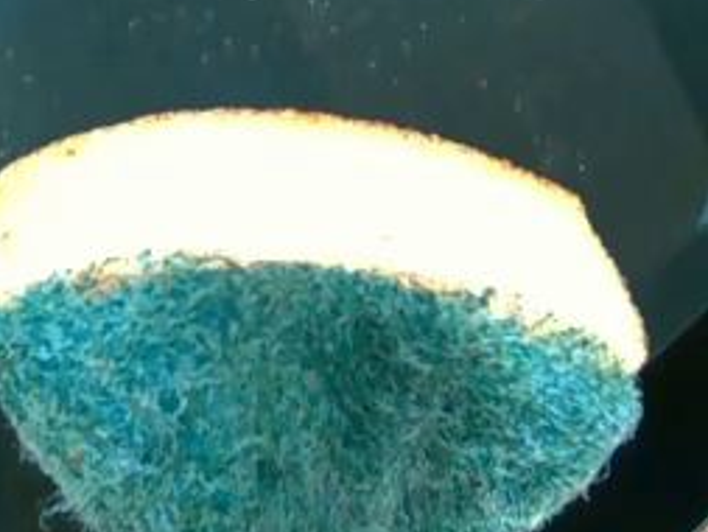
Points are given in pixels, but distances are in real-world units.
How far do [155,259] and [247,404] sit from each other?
13mm

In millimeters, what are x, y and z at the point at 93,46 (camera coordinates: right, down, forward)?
(-48, -40, 164)

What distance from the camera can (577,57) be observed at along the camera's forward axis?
211 mm

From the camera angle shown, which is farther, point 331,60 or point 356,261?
point 331,60

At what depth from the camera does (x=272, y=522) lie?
66 mm

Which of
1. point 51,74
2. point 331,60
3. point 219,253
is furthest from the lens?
point 331,60

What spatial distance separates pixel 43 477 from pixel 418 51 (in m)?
0.11

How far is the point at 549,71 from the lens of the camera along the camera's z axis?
20.8 centimetres

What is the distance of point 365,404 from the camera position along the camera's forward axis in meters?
0.07

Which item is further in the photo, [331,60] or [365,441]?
[331,60]

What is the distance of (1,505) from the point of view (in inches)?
6.30

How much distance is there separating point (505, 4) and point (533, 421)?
15.2 cm

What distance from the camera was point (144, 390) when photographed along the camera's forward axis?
61 mm

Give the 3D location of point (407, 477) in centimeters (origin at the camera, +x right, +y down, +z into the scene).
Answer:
(0.4, 1.6, 7.1)

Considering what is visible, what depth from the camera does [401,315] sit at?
2.39 inches

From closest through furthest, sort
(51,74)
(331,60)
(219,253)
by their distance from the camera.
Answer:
(219,253) < (51,74) < (331,60)

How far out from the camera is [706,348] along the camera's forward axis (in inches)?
8.39

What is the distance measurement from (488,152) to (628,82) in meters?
0.04

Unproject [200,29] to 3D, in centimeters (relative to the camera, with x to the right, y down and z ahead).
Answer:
(-3.0, -4.5, 17.3)

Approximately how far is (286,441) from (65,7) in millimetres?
123

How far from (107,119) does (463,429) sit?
0.12 m

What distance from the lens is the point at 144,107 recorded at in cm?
16.9
